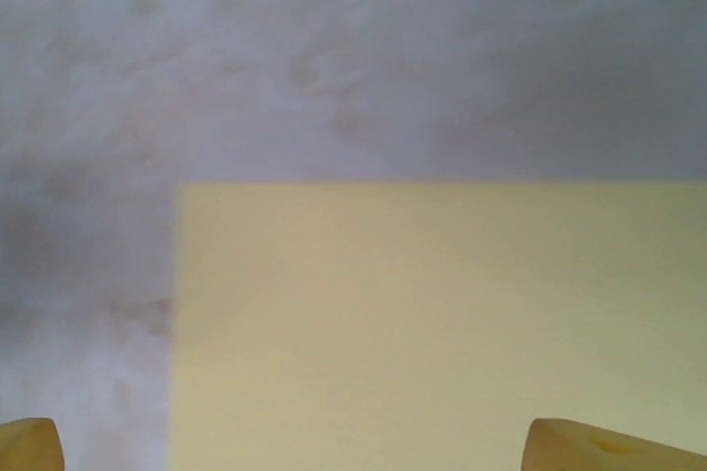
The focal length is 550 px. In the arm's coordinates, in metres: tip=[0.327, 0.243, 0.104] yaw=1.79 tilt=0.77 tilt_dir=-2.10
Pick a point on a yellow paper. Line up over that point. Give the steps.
Yellow paper: at (376, 337)
Going straight down, the gripper lands at: (469, 362)
Offset right in the picture: about -0.031 m
Offset up in the picture: about 0.006 m
Picture right, in the arm's axes = (cos(yaw), sin(yaw)) = (cos(1.79), sin(1.79)) = (-0.217, 0.976)
Picture up, in the arm's axes = (-sin(yaw), cos(yaw)) = (-0.976, -0.217)
Move = offset right * picture right + offset up * picture up = -0.031 * (-0.217, 0.976) + 0.006 * (-0.976, -0.217) = (0.001, -0.032) m
Goal = tip + move = (0.327, 0.243) + (0.001, -0.032) = (0.328, 0.211) m
Distance to move = sqrt(0.001^2 + (-0.032)^2) = 0.032 m
Lined up to begin with (within 0.02 m)? 0.032 >= 0.02, so no
